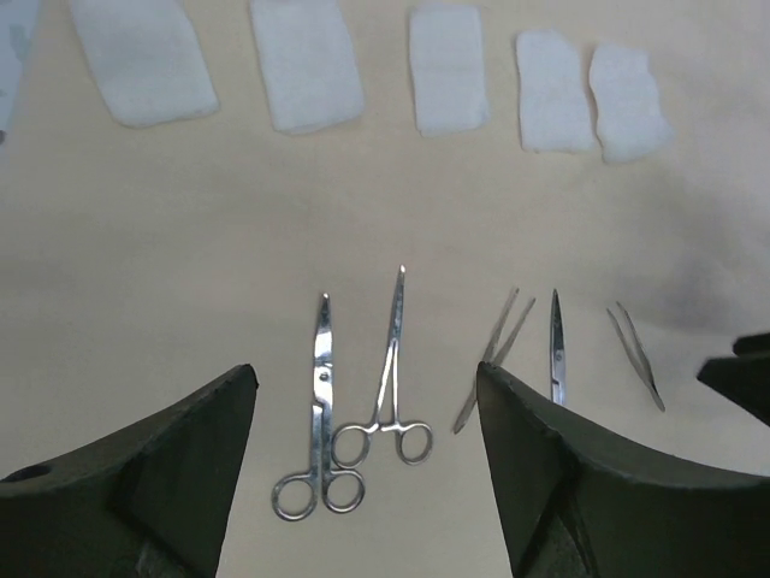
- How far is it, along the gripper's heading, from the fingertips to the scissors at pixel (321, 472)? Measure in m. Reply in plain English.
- To be level with the scissors at pixel (321, 472), the gripper must still advance 0.026 m.
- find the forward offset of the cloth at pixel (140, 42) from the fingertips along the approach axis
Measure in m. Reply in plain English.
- The forward offset of the cloth at pixel (140, 42) from the gripper's fingertips along the approach axis is 0.158 m.
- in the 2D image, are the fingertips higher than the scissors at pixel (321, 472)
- Yep.
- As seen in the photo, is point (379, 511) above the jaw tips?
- Nope.
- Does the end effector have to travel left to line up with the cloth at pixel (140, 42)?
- yep
